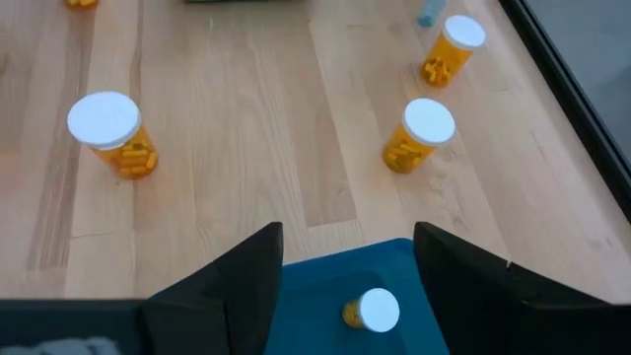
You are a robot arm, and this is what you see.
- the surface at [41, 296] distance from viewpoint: 22.8 cm
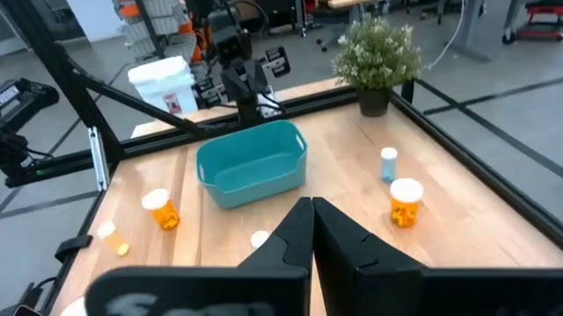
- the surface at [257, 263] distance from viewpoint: 5.9 cm
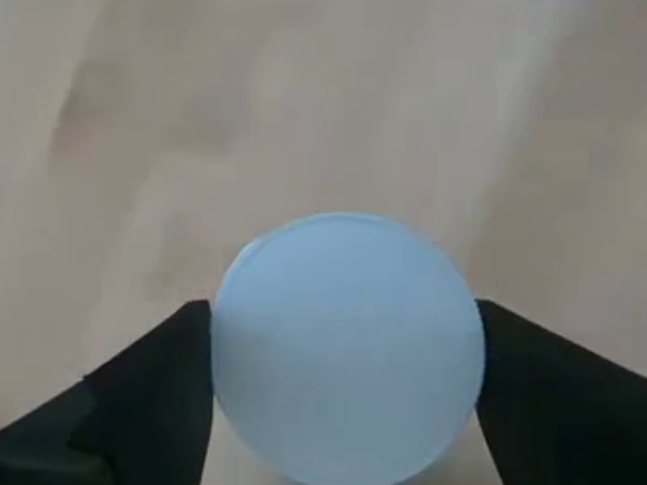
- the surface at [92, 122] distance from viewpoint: 26.9 cm
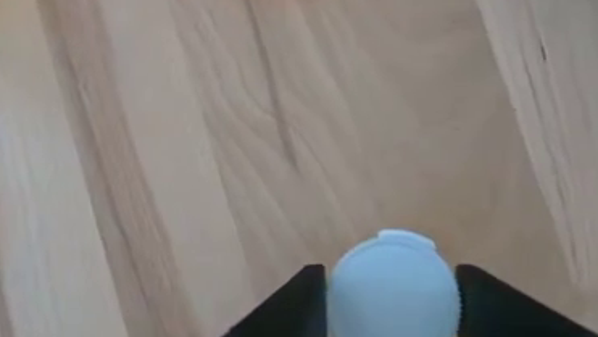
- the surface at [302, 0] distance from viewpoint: 17.4 cm
